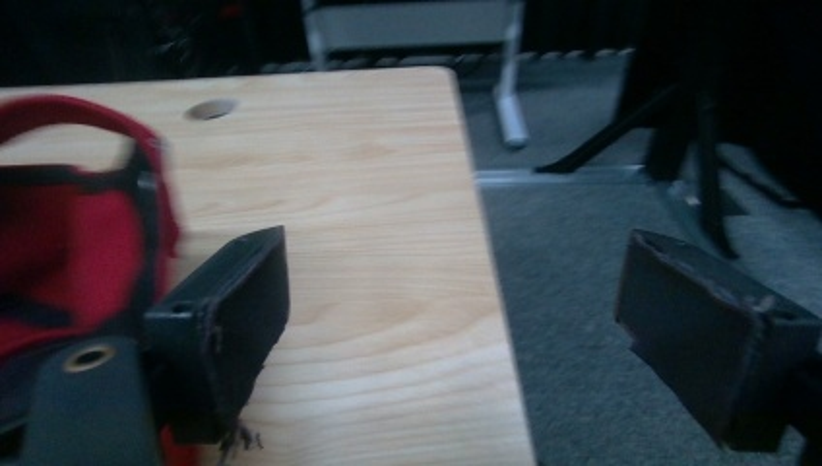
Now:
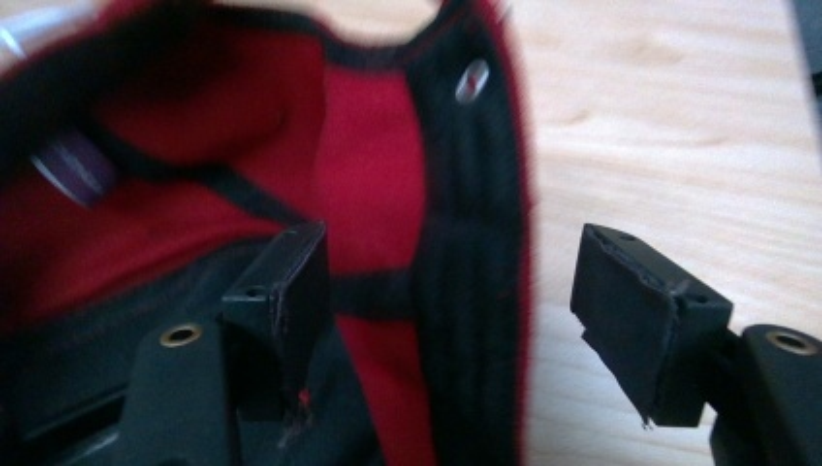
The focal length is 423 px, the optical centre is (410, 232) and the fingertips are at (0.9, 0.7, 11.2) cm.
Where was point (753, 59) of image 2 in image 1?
[437, 143]
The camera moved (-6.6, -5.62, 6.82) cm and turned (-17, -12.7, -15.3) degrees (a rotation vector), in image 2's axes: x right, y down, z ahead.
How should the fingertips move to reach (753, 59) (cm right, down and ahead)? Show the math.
Match in image 1: (437, 143)
Lens distortion: small
Without the rotation = (437, 143) rotated by (17, 12.7, 15.3) degrees = (588, 18)
Parallax in x = 588 - 753 = -165 px
Pixels from centre = 588 - 410 = 178 px
Depth = (focal length · move right - pixels from centre · move ahead) / parallax = (423 · (-6.6) - 178 · 6.82) / (-165) = (-2791.8 - 1213.96) / (-165) = -4005.76 / (-165) = 24.3 cm
Right of the camera ≈ 19.9 cm
Down from the camera ≈ -10.0 cm
From the fingertips = (right, down, depth) - fingertips = (19.9, -10.0, 24.3) - (0.9, 0.7, 11.2) = (19.0, -10.7, 13.1) cm
Between the fingers? no
